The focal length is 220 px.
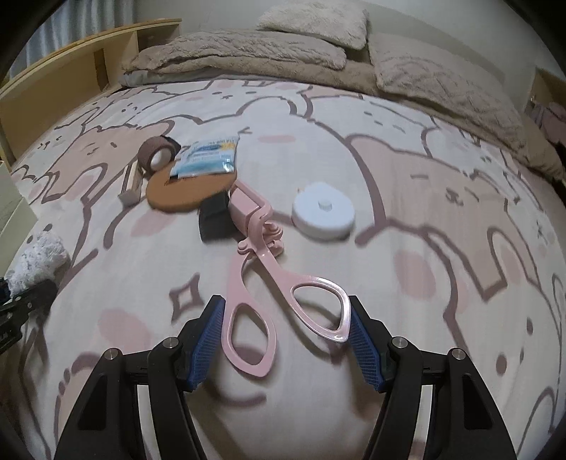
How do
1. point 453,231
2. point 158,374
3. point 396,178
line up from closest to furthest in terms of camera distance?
1. point 158,374
2. point 453,231
3. point 396,178

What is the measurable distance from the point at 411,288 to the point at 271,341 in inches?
4.22

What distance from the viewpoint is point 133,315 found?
0.12m

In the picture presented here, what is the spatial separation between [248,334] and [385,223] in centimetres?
14.4

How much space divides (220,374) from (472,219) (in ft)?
0.99

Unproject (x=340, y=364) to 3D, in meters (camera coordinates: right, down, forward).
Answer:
(0.031, 0.068, 0.107)

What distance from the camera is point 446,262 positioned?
157 millimetres

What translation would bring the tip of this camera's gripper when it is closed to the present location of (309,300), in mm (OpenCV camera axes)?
(14, -1, 3)

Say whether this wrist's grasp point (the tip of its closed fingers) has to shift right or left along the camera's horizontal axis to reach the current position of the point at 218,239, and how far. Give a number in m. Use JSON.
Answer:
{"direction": "left", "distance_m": 0.051}

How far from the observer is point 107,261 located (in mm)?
139

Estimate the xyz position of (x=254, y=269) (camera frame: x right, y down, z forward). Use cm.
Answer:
(-2.0, 1.7, 14.4)

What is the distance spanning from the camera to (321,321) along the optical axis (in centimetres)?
12.4

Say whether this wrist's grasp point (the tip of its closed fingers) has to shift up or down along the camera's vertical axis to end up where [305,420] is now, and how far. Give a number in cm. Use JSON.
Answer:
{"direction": "down", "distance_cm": 5.6}

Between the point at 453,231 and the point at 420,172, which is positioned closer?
the point at 453,231

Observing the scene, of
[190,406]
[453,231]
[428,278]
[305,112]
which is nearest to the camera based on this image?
[190,406]

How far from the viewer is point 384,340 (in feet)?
0.24

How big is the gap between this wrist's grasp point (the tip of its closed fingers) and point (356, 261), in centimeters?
6.1

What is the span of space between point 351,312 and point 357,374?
0.04m

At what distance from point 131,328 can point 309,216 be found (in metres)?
0.15

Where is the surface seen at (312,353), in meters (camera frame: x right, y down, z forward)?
(0.015, 0.062, 0.111)

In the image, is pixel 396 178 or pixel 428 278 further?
pixel 396 178

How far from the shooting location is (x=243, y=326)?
12.0 centimetres

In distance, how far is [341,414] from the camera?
0.09 m

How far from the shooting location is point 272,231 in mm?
133

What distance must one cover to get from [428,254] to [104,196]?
35.0 cm

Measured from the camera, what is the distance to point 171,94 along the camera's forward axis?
1.362 feet

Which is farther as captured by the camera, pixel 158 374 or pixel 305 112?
pixel 305 112
